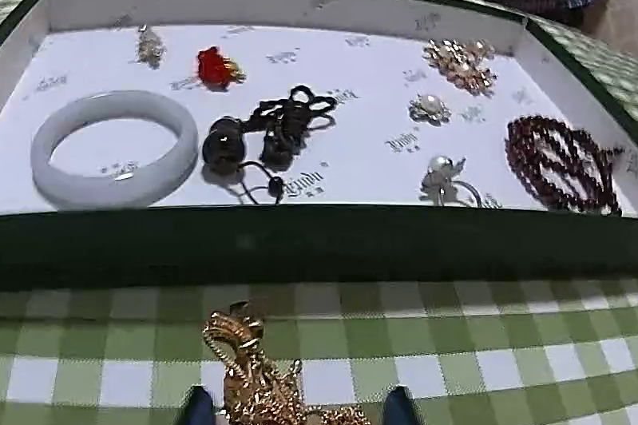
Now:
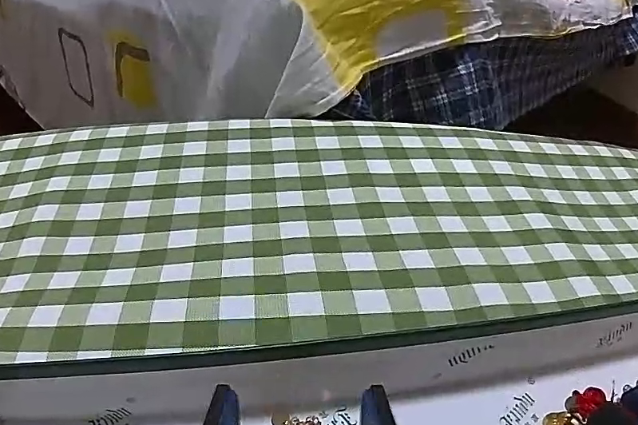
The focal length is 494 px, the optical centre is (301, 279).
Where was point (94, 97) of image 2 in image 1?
out of view
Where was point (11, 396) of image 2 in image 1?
[65, 4]
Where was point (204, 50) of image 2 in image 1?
out of view
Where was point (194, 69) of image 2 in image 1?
out of view
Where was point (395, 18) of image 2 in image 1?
out of view
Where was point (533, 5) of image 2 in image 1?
out of view
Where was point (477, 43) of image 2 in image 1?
out of view
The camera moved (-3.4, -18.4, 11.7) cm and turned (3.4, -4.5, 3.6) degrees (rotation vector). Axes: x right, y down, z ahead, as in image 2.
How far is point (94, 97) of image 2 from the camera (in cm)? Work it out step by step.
Match in image 1: out of view, so can't triangulate
Depth by eye ≈ 58.2 cm
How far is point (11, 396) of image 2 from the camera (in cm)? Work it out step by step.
Match in image 1: (65, 4)
Lens distortion: too large to triangulate
Depth by eye ≈ 14.5 cm
